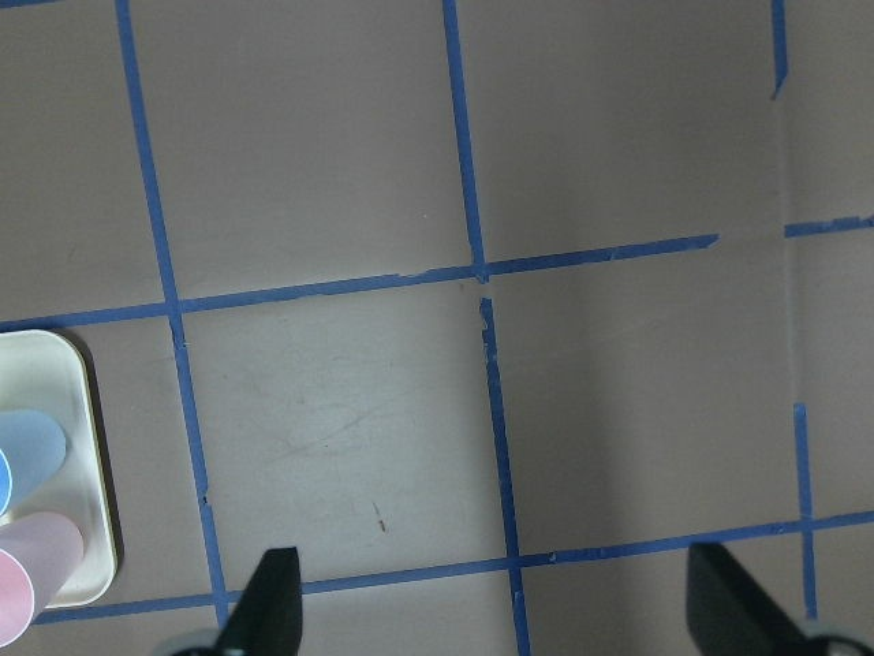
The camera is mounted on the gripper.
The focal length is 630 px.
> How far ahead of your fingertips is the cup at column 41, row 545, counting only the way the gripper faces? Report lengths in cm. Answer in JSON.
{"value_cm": 28.7}
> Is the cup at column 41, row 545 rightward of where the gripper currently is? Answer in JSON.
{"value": false}
